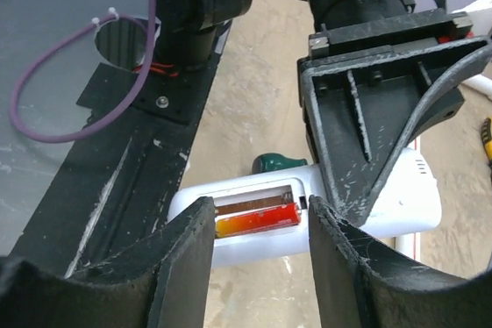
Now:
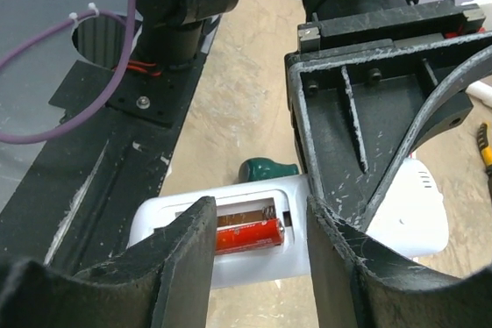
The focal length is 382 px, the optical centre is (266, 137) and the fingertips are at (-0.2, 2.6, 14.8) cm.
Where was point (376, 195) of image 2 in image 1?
[379, 181]
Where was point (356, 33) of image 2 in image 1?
[359, 41]
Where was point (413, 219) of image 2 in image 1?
[410, 201]
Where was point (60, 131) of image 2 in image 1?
[90, 130]
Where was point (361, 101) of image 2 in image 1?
[365, 99]
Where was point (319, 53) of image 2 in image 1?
[328, 58]
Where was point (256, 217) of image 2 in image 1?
[276, 201]
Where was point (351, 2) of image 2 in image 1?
[354, 10]
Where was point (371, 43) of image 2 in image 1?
[373, 49]
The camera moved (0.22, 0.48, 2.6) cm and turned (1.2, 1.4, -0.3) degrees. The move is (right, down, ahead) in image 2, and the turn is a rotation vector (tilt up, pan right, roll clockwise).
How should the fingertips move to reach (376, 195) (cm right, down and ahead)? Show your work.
In image 1: (379, 181)
Lens distortion: small
With the camera's turn undone = (379, 181) rotated by (-1.2, -1.4, 0.3) degrees = (369, 189)
Parallax in x = 369 − 376 = -7 px, too small to triangulate
Depth by eye ≈ 15.6 cm
Right of the camera = (x − centre x) × depth / focal length = (376 − 266) × 15.6 / 382 = 4.5 cm
Down from the camera = (y − centre y) × depth / focal length = (195 − 137) × 15.6 / 382 = 2.4 cm
From the fingertips = (right, down, depth) − fingertips = (4.5, 2.4, 15.6) − (-0.2, 2.6, 14.8) = (4.7, -0.2, 0.8) cm
Would closing now pinch that exact spot? maybe
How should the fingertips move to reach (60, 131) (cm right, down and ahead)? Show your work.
In image 1: (90, 130)
Lens distortion: small
With the camera's turn undone = (90, 130) rotated by (-1.2, -1.4, 0.3) degrees = (79, 137)
Parallax in x = 79 − 60 = 19 px
Pixels from centre = 79 − 266 = -187 px
Depth = (focal length × move right − pixels from centre × move ahead) / parallax = (382 × 0.22 − (-187) × 2.6) / 19 = (84.04 − (-486.2)) / 19 = 570.24 / 19 = 30.0 cm
Right of the camera = (x − centre x) × depth / focal length = (60 − 266) × 30.0 / 382 = -16.2 cm
Down from the camera = (y − centre y) × depth / focal length = (131 − 137) × 30.0 / 382 = -0.5 cm
From the fingertips = (right, down, depth) − fingertips = (-16.2, -0.5, 30.0) − (-0.2, 2.6, 14.8) = (-16.0, -3.1, 15.2) cm
Would closing now pinch that exact spot? no
